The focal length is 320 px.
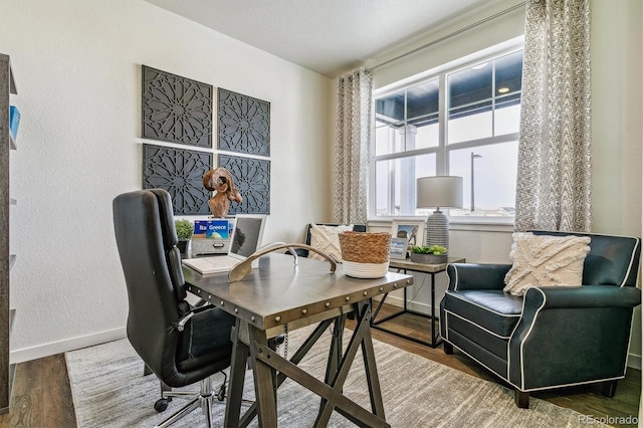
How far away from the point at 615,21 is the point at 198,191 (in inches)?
134

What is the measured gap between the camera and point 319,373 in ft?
6.54

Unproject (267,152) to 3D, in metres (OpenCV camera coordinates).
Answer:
(-0.59, -0.68, 3.53)

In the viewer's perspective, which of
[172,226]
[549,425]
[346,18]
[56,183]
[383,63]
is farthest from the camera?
[383,63]

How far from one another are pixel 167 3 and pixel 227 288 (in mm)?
2776

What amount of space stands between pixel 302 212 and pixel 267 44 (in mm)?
1869

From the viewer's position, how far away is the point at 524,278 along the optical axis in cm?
211

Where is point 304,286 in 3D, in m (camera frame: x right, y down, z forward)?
(-0.06, 0.25, 1.12)

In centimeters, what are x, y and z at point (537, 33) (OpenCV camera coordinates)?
(162, -135, 240)

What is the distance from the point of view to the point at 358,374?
1.98 metres

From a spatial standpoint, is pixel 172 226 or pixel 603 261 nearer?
pixel 172 226

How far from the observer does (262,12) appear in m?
2.81

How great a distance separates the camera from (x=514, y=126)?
9.03 ft

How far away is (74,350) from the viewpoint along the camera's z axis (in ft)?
7.67

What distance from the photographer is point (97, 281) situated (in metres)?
2.47

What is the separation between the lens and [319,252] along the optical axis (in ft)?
4.19

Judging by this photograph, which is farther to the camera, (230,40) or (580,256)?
(230,40)

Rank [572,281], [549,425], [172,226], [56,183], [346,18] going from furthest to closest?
[346,18] > [56,183] > [572,281] > [549,425] > [172,226]

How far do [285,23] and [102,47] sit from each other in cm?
153

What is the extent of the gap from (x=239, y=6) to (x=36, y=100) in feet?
5.54

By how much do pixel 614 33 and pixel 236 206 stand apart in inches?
127

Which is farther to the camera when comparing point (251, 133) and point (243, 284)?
point (251, 133)

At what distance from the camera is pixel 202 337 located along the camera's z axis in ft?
4.14
